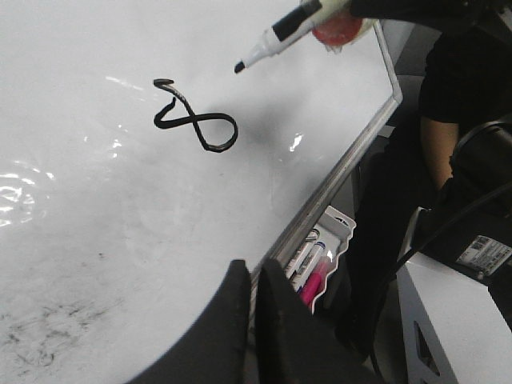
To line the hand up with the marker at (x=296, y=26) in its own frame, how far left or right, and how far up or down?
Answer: Right 24 mm / up 73 mm.
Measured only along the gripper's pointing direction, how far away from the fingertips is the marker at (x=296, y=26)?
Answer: 132 mm.
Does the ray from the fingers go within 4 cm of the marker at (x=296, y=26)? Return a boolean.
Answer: False
